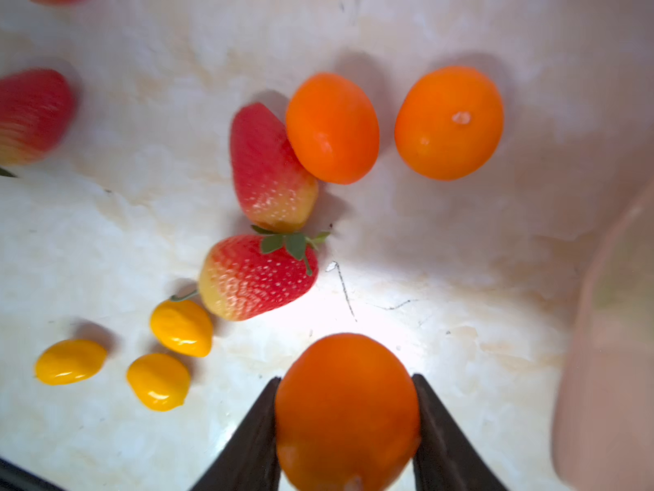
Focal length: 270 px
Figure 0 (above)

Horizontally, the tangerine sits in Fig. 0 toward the right.
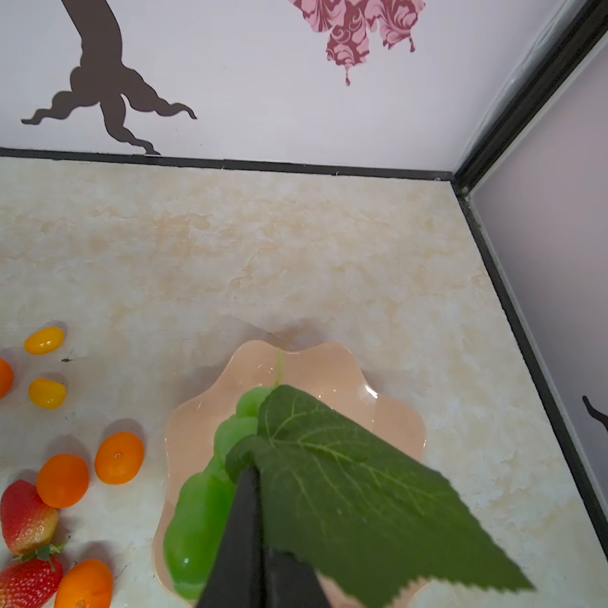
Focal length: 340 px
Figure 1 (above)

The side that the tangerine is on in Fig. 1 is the left.
